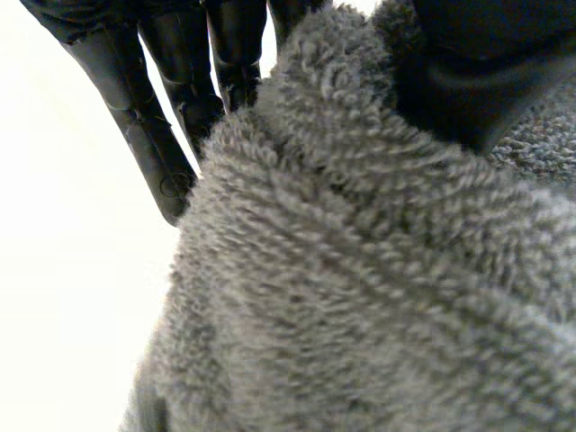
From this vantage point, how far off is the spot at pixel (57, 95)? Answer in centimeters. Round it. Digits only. 50
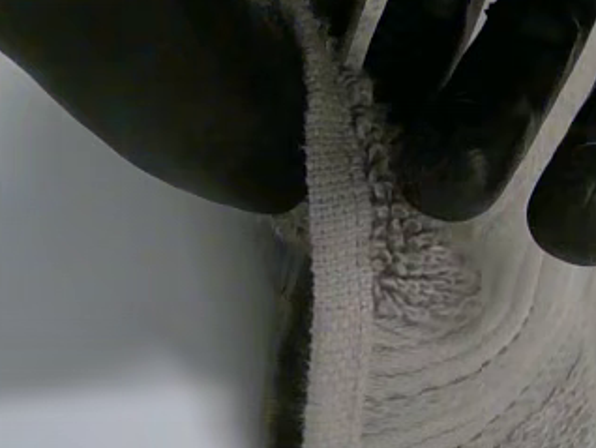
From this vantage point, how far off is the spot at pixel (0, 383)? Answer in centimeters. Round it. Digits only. 19
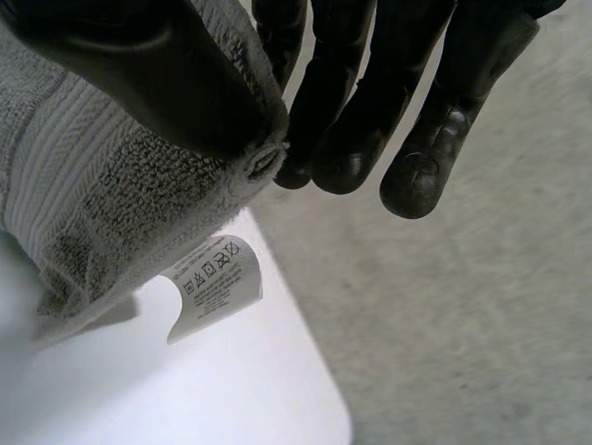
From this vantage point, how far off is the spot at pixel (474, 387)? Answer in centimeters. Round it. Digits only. 65
